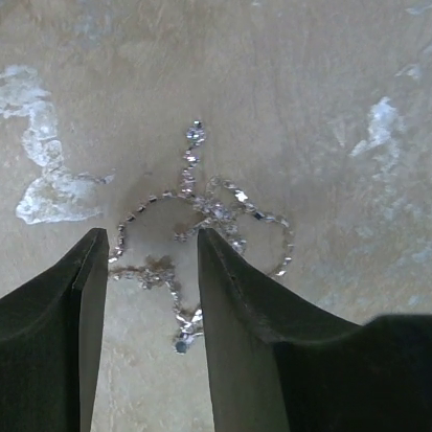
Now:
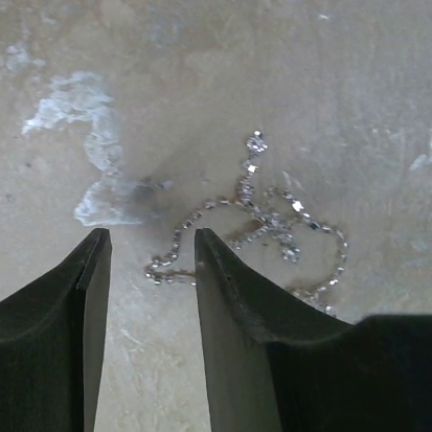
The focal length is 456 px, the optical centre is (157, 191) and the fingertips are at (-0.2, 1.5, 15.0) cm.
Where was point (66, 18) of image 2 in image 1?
out of view
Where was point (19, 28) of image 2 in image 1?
out of view
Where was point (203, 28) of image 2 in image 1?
[136, 18]
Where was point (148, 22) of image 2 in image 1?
[79, 13]
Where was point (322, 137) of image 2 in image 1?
[262, 125]
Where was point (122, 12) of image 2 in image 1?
[53, 3]
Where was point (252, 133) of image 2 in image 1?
[191, 123]
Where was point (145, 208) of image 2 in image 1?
[88, 204]
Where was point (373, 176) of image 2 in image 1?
[315, 163]
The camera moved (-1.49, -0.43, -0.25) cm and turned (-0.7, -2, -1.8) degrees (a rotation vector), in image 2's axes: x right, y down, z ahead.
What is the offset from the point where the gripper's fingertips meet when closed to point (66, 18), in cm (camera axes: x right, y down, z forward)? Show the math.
Match in image 1: out of view, so can't triangulate
Depth ≈ 14.8 cm
Right of the camera = (x - centre x) · depth / focal length = (66 - 157) · 14.8 / 456 = -3.0 cm
Down from the camera = (y - centre y) · depth / focal length = (18 - 191) · 14.8 / 456 = -5.6 cm
Offset = (right, down, depth) - fingertips = (-3.0, -5.6, 14.8) - (-0.2, 1.5, 15.0) = (-2.8, -7.1, -0.2) cm
Between the fingers? no
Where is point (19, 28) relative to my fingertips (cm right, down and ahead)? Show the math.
Match in image 1: out of view, so can't triangulate
Depth ≈ 15.0 cm
Right of the camera = (x - centre x) · depth / focal length = (19 - 157) · 15.0 / 456 = -4.5 cm
Down from the camera = (y - centre y) · depth / focal length = (28 - 191) · 15.0 / 456 = -5.4 cm
Offset = (right, down, depth) - fingertips = (-4.5, -5.4, 15.0) - (-0.2, 1.5, 15.0) = (-4.3, -6.9, 0.0) cm
Between the fingers? no
